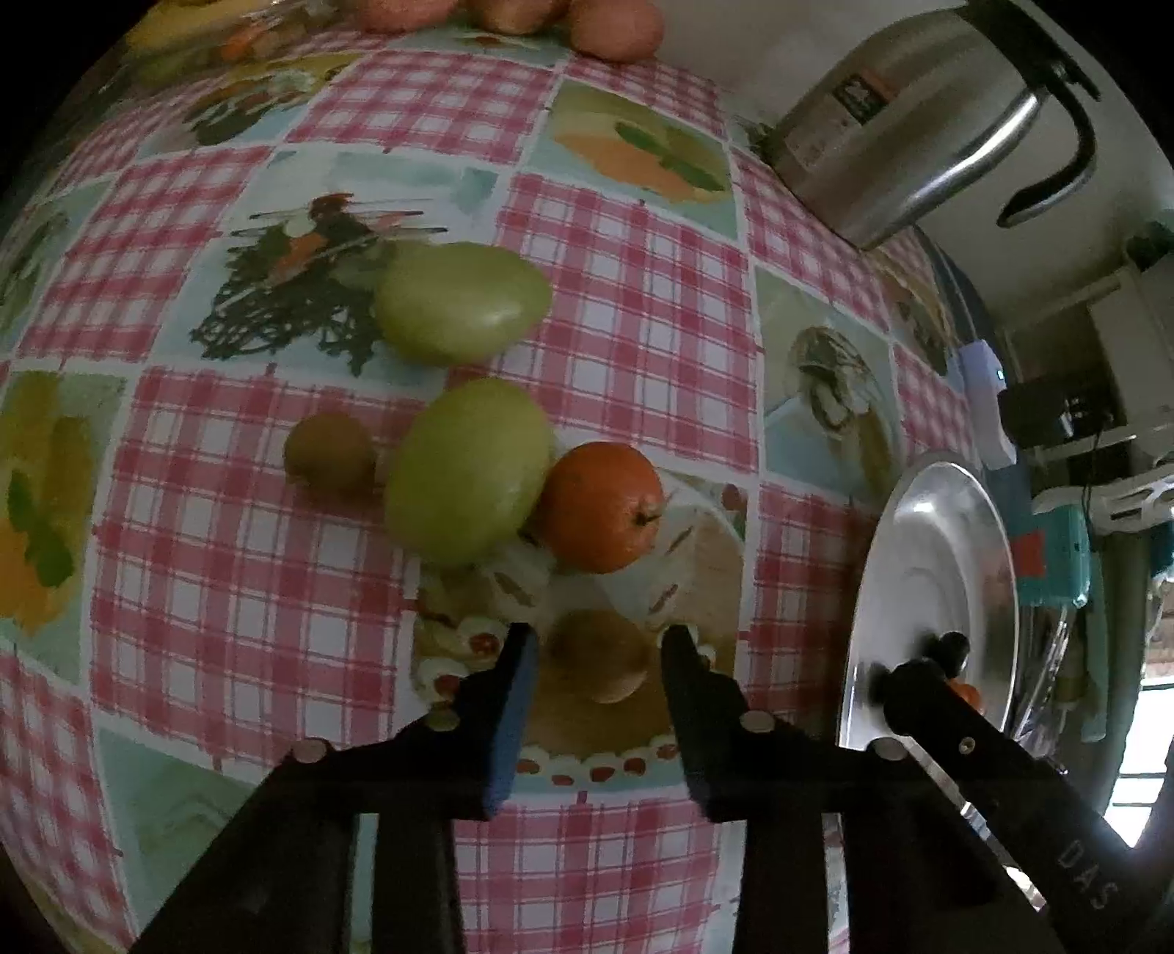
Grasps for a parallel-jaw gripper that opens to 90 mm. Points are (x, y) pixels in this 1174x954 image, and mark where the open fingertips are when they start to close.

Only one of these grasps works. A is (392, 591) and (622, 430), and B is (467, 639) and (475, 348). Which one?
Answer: A

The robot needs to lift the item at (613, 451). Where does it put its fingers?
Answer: [[518, 598], [528, 379]]

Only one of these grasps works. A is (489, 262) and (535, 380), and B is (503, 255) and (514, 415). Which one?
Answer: A

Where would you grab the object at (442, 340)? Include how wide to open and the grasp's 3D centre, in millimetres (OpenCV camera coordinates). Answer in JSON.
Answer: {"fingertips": [[363, 295], [563, 363]], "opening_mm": 72, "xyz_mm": [-43, -62, 132]}

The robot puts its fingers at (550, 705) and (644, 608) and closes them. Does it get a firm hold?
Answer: Yes

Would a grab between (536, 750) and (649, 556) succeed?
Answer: No

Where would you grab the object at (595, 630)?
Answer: [[556, 701], [630, 605]]

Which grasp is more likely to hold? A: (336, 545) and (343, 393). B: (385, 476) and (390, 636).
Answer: A

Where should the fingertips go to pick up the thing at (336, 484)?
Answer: [[326, 545], [349, 390]]

